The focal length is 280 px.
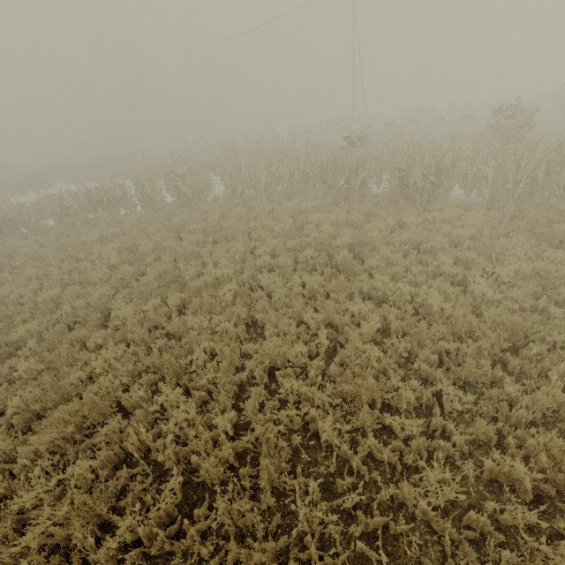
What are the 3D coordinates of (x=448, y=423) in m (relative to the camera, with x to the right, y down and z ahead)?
(2.45, 2.09, 4.19)

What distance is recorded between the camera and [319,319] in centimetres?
629

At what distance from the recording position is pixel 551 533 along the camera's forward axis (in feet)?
10.6

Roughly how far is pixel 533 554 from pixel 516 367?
2.73 m

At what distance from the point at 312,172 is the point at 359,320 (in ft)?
34.0

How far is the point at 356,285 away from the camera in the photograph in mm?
7102

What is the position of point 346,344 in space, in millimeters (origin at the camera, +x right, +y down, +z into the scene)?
(1244, 1210, 5492)

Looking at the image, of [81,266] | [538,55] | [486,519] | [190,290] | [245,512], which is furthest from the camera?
[538,55]

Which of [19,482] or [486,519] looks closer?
[486,519]

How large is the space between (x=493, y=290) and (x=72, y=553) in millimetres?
8216

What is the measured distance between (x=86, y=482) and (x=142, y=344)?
9.28ft

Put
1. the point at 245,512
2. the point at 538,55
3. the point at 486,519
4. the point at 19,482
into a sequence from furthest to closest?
the point at 538,55 → the point at 19,482 → the point at 245,512 → the point at 486,519

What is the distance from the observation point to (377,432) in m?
4.42

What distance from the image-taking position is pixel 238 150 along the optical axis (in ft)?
94.0

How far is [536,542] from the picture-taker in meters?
2.87

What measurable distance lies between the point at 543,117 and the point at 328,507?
30630mm

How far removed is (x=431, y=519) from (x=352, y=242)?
664 cm

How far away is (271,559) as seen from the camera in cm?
322

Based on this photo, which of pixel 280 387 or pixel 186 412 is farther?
pixel 280 387

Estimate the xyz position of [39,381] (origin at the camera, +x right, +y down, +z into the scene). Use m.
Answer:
(-5.24, 2.14, 6.09)

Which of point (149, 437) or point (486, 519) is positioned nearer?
point (486, 519)

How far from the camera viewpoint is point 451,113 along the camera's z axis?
25.0 m

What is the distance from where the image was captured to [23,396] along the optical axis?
17.7 feet
